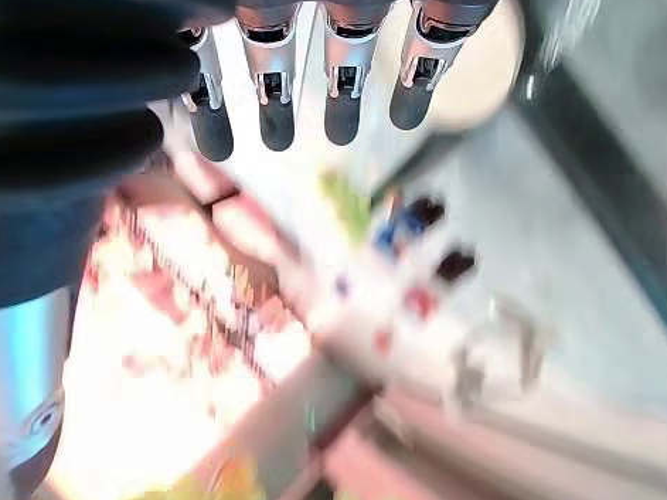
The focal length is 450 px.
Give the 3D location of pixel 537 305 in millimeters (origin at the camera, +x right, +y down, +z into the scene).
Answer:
(322, 87, 736)

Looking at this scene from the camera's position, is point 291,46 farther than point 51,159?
Yes

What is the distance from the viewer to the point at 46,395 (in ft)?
0.271

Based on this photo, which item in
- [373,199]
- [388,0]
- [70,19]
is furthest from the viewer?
[373,199]

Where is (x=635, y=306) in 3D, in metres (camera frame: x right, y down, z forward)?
(0.385, 0.072, 0.603)

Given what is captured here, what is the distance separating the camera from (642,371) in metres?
0.681

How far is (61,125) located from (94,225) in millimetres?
21

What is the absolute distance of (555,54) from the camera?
1.456ft

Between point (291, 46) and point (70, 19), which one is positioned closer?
point (70, 19)

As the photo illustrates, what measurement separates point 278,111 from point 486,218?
23.09 inches

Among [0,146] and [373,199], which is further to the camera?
[373,199]

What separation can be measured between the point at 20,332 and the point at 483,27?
1.569 feet

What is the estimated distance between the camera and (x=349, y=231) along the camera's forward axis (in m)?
0.979

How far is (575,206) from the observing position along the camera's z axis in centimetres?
55.3

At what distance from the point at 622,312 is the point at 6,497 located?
27.25 inches

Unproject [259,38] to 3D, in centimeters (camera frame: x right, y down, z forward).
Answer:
(-2.0, -5.7, 11.8)

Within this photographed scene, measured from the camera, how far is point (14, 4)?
4.1 centimetres

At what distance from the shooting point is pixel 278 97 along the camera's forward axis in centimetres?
14.6

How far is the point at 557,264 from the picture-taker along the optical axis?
646 mm

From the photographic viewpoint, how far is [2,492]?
0.095 metres

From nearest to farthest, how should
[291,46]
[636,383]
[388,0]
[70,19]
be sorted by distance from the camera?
[70,19], [388,0], [291,46], [636,383]

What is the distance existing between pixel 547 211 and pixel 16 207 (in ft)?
2.051
